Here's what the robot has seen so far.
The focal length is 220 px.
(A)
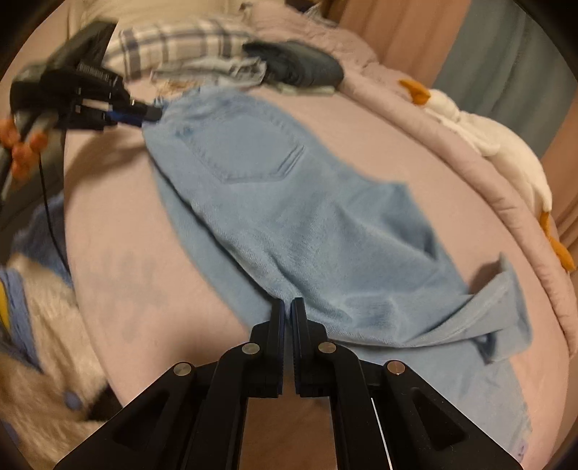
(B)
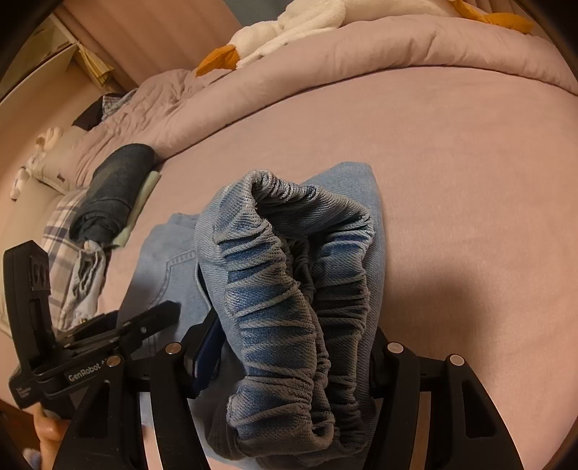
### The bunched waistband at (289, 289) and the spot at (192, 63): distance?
Roughly 1255 mm

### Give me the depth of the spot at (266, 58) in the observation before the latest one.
Roughly 330 mm

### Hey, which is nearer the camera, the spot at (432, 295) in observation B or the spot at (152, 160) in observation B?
The spot at (432, 295) in observation B

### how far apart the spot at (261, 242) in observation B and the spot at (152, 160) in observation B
Roughly 446 mm

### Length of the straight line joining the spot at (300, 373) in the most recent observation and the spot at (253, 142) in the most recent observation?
Roughly 293 mm

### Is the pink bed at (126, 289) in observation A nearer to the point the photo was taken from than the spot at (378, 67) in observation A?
Yes

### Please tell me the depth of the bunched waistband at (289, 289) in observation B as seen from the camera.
Roughly 73 mm

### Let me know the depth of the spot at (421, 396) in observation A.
Roughly 50 mm

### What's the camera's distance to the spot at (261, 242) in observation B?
Roughly 74 mm

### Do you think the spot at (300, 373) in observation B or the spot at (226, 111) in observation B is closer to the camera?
The spot at (300, 373) in observation B

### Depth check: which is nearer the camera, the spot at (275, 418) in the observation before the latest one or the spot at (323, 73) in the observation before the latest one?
The spot at (275, 418) in the observation before the latest one

